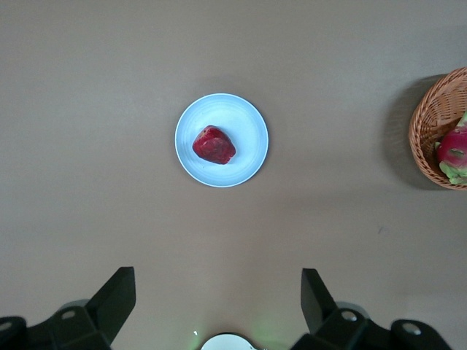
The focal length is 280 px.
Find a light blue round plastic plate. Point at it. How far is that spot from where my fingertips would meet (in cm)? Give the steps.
Where the fingertips would meet: at (218, 284), depth ≈ 16.4 cm
Light blue round plastic plate: at (224, 111), depth ≈ 60.3 cm
Ahead = object depth - fingertip depth = 60.3 - 16.4 = 43.9 cm
Right of the fingertips ≈ -1.4 cm
Down from the fingertips ≈ -20.5 cm
Distance = √(ahead² + right² + down²) = √(43.9² + (-1.4)² + (-20.5)²) = 48.5 cm
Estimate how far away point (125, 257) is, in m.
0.67
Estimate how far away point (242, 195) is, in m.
0.64
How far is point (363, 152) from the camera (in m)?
0.62
